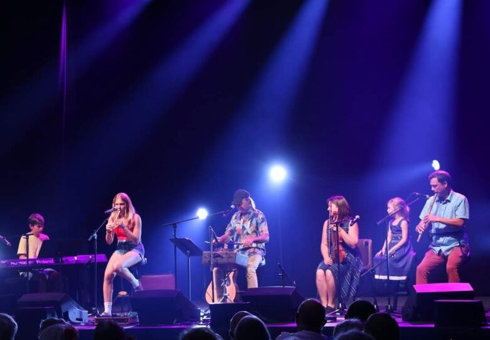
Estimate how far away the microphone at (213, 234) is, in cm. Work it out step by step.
Edges: (210, 225), (214, 244)
Real size across the line of sight ≈ 29.7 cm
Apparent size = sqrt((214 - 210)^2 + (244 - 225)^2) = 19 px
Focal length ≈ 620 px
Depth = focal length * real size / apparent size = 620 * 29.7 / 19 = 969.2 cm
